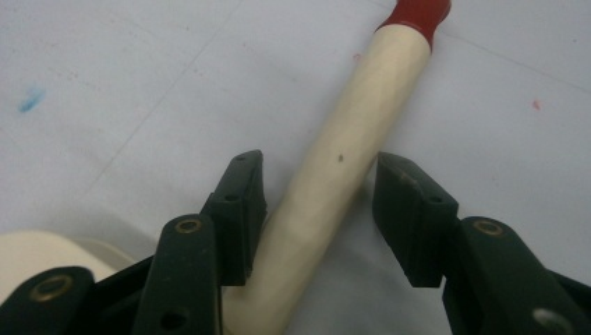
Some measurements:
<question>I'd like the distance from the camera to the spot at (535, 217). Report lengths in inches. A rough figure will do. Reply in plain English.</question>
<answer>The spot at (535, 217) sits 4 in from the camera.</answer>
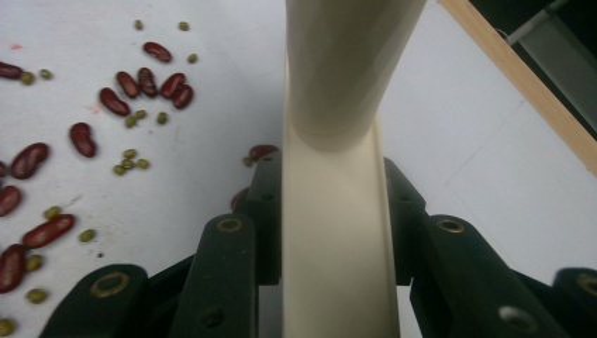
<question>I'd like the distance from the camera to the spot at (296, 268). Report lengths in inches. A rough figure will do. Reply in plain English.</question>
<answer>The spot at (296, 268) sits 3 in from the camera.</answer>
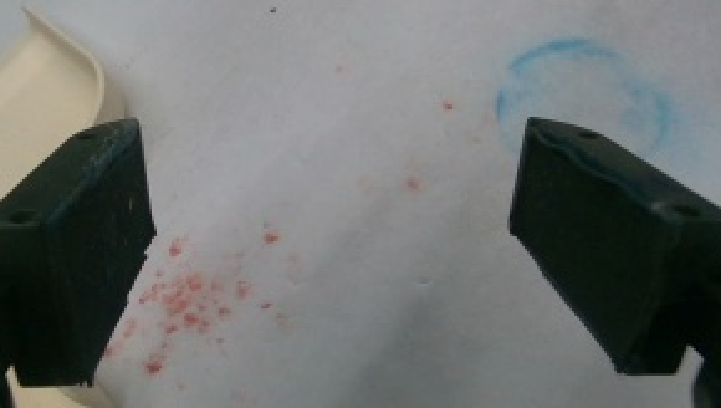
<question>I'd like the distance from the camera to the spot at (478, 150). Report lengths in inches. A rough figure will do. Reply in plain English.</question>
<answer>The spot at (478, 150) sits 7 in from the camera.</answer>
